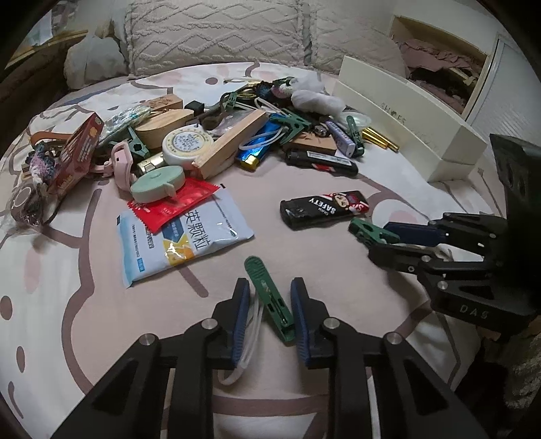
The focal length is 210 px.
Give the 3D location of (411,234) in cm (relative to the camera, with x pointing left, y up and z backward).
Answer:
(-12.2, -0.2, -14.8)

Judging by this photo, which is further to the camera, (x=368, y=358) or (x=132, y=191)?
(x=132, y=191)

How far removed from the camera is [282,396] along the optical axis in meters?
0.085

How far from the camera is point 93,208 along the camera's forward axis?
5.35 inches

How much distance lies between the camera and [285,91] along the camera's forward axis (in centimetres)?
26.2

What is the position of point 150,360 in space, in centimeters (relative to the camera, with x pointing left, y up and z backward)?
(4.1, -4.5, -5.4)

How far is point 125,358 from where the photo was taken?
5.2 cm

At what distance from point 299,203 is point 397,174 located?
0.573 ft

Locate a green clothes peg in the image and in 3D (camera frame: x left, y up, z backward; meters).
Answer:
(269, 299), at (0.000, -0.038, -0.113)

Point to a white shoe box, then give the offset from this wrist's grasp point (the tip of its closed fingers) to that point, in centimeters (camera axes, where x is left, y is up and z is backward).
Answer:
[406,118], offset (-22.9, 22.4, -12.1)

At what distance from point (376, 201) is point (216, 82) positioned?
0.363m

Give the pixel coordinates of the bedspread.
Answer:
[85,304]

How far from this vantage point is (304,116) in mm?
237

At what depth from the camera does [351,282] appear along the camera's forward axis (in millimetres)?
134

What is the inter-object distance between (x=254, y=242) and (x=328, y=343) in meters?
0.089

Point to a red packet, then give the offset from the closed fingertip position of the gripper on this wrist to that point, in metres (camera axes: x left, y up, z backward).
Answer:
(174, 204), offset (0.070, 0.055, -0.012)

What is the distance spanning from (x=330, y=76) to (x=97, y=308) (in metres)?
0.936

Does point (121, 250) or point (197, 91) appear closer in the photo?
point (121, 250)

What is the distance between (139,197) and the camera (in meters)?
0.138

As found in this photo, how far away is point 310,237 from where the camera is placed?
0.502 ft

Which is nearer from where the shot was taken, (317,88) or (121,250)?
(121,250)
